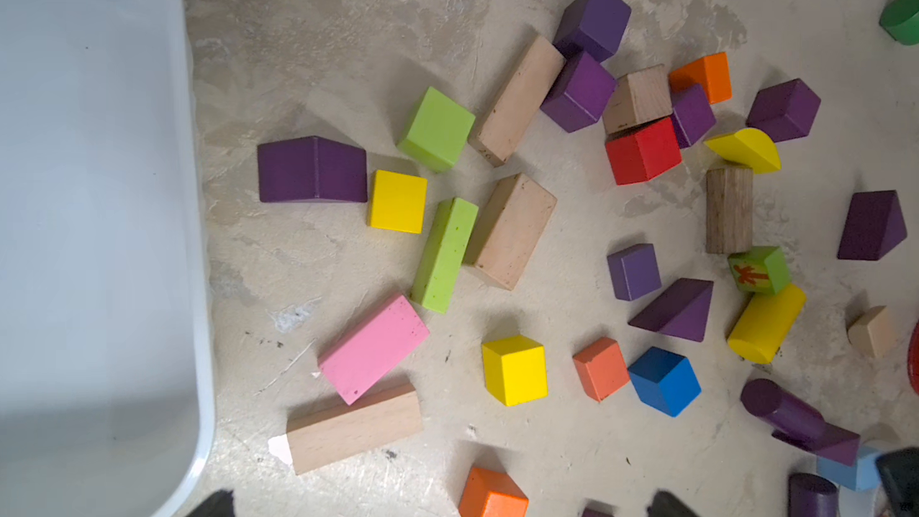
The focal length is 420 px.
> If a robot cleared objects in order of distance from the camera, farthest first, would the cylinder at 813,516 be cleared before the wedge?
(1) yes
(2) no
1
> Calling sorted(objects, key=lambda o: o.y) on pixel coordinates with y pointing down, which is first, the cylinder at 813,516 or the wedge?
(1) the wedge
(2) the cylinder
1
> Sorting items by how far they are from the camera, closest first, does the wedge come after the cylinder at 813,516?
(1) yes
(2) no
2
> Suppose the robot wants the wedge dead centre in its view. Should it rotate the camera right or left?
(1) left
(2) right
1
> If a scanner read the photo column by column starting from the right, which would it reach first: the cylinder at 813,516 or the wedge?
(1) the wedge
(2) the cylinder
2
